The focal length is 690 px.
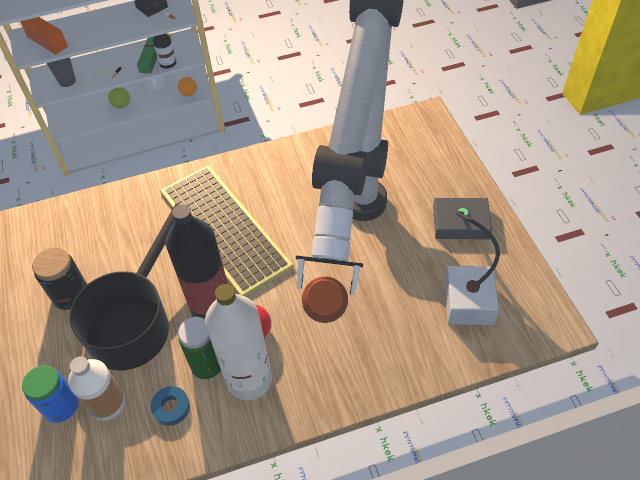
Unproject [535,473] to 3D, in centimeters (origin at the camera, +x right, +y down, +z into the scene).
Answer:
(30.8, 33.4, 98.3)

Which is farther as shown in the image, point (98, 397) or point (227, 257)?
point (227, 257)

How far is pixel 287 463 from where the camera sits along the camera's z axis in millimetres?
1922

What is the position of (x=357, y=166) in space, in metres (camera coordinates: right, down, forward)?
(0.065, -0.128, 1.193)

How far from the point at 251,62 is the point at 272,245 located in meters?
1.678

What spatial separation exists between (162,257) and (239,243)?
0.170 m

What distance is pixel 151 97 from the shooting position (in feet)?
8.457

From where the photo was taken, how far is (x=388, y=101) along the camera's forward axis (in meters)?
2.774

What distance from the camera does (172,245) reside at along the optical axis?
119.3cm

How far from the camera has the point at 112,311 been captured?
1404 mm

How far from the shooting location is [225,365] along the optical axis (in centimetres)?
117.8

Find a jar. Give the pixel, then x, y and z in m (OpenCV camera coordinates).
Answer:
[58, 276], at (-0.504, 0.070, 1.325)

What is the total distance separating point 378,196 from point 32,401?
2.631 ft

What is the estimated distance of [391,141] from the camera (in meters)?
1.664

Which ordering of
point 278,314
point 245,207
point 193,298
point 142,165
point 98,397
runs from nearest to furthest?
point 98,397 → point 193,298 → point 278,314 → point 245,207 → point 142,165

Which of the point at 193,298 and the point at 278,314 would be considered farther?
the point at 278,314

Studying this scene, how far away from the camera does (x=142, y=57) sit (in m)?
2.399

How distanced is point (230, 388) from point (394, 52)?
2.061 metres
